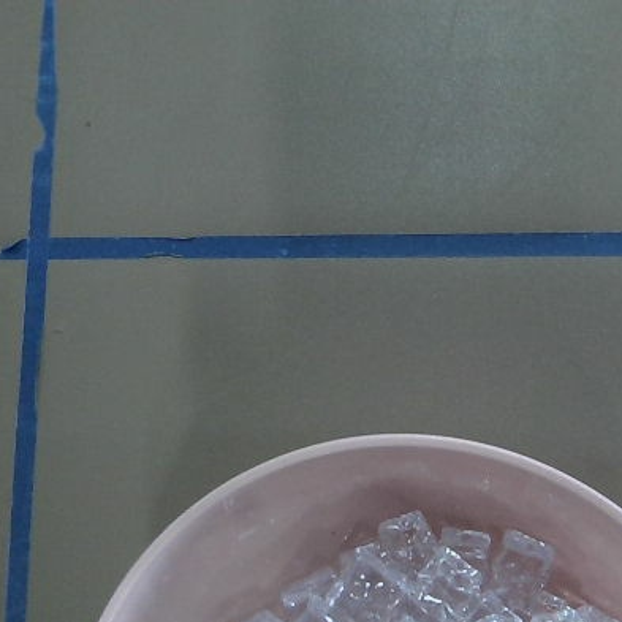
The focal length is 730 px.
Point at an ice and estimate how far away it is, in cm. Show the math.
Location: (521, 565)
Endpoints: (507, 601), (533, 538)
Size in pixels = √((533 - 507)² + (601 - 538)²) = 68 px
Physical size ≈ 2.5 cm
Distance from the camera = focal length × physical size / size in pixels = 730 × 2.5 / 68 = 26.8 cm
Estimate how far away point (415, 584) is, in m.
0.268
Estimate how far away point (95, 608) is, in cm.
32.1
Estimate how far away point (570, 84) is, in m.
0.317
